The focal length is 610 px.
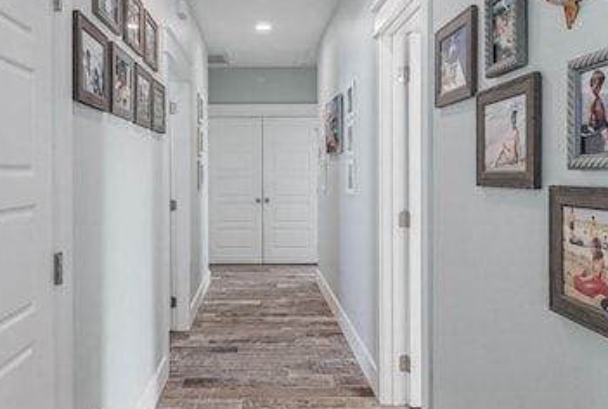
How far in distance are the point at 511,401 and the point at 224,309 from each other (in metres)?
4.09

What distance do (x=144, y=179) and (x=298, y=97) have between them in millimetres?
5097

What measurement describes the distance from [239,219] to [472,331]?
6311 mm

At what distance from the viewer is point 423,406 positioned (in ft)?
7.78

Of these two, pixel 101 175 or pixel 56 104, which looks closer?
pixel 56 104

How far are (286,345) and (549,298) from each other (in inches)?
125

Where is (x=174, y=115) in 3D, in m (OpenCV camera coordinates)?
(-0.99, -0.67, 4.55)

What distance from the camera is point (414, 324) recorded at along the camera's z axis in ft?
10.7

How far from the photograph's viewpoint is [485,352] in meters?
1.78

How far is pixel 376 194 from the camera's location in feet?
11.3

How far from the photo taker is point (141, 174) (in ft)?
9.29

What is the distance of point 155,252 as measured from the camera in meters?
3.24

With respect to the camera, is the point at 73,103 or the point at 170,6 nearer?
the point at 73,103

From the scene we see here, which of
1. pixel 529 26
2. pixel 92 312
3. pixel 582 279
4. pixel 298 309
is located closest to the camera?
pixel 582 279

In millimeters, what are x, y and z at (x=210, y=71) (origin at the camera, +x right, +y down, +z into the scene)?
(-1201, -1690, 7688)

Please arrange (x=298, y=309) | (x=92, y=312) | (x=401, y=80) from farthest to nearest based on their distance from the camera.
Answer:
1. (x=298, y=309)
2. (x=401, y=80)
3. (x=92, y=312)

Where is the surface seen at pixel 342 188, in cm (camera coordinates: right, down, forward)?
(29, -13, 482)

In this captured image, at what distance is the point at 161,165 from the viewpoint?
344cm

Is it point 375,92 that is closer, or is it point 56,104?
point 56,104

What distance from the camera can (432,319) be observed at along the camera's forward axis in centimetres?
227

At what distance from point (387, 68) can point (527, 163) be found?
188cm

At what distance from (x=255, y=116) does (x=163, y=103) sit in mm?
4516

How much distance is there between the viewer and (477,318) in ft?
6.06
